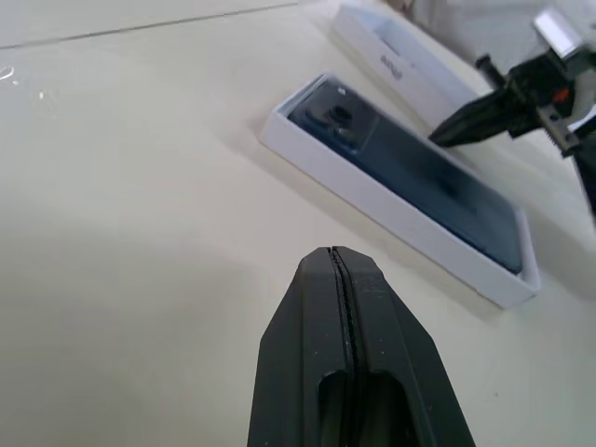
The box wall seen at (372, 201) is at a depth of 19.8 centimeters.
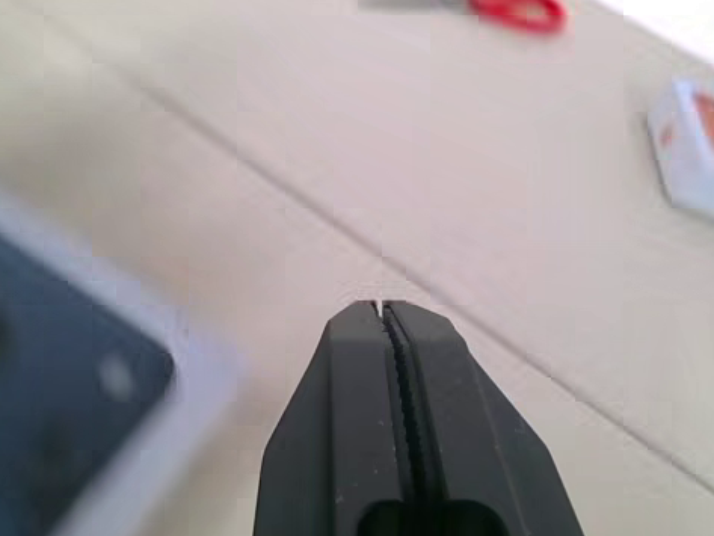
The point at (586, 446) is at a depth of 22.1 centimeters.
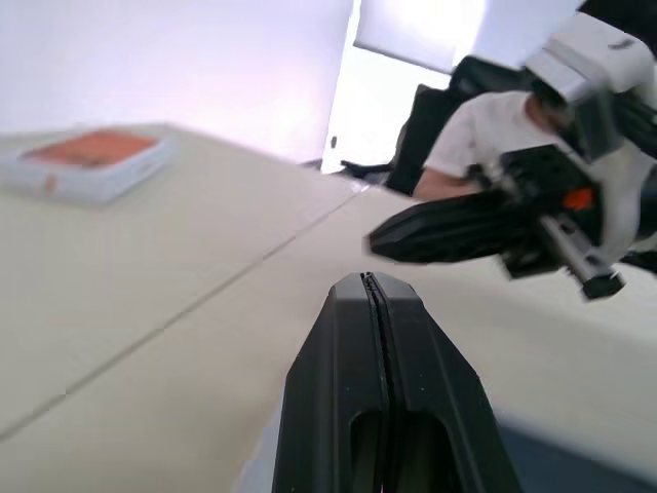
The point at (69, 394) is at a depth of 19.1 centimeters.
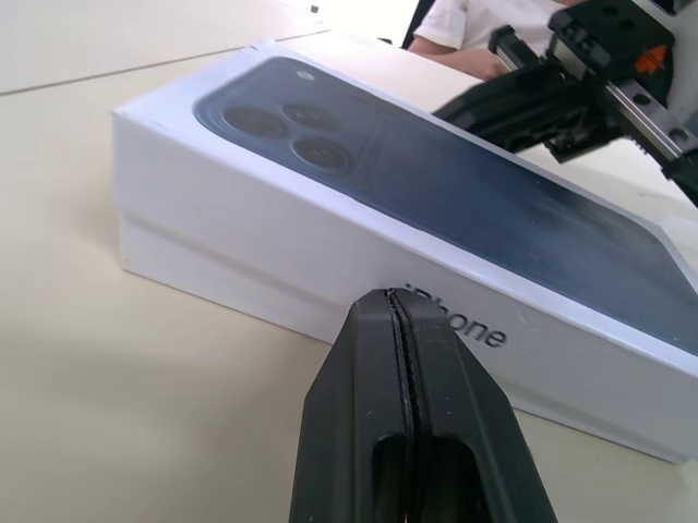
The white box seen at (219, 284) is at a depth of 11.6 centimeters.
